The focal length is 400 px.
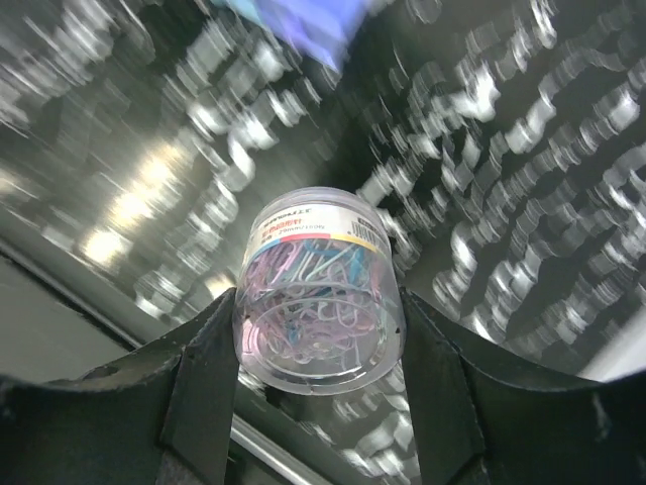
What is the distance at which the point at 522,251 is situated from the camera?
1.205 feet

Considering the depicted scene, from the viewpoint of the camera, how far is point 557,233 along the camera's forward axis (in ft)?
1.196

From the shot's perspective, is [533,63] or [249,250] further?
[533,63]

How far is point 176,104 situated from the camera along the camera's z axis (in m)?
0.359

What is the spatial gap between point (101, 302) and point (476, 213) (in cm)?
37.2

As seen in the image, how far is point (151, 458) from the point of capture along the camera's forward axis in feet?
0.213

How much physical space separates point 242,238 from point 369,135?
0.151 metres

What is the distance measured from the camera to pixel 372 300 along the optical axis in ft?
0.380

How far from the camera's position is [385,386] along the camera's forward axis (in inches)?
15.29

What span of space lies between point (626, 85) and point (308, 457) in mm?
462

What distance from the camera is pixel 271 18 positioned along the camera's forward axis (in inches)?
12.31

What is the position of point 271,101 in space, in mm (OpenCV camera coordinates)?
(-51, -131, 357)

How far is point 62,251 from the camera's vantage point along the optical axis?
0.381 metres

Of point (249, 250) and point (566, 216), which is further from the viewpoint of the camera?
point (566, 216)

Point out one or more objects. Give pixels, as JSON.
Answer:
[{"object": "clear pot", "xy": [318, 293]}]

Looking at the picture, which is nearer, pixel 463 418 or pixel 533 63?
pixel 463 418

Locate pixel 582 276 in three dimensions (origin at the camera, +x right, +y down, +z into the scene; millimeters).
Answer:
(241, 28, 369)

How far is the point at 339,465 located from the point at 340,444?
0.025 metres
